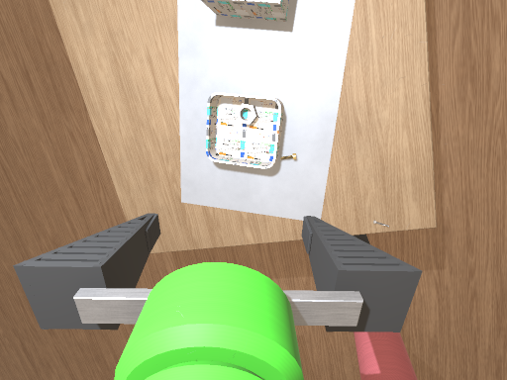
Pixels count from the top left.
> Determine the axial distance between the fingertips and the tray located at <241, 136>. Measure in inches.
13.0 in
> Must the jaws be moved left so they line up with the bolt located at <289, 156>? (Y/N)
N
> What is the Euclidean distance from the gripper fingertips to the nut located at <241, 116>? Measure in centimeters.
32.3 cm
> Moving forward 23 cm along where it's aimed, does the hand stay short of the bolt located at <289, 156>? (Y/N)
Y
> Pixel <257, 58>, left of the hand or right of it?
Right
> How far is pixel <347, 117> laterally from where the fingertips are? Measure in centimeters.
Right by 17.2 cm
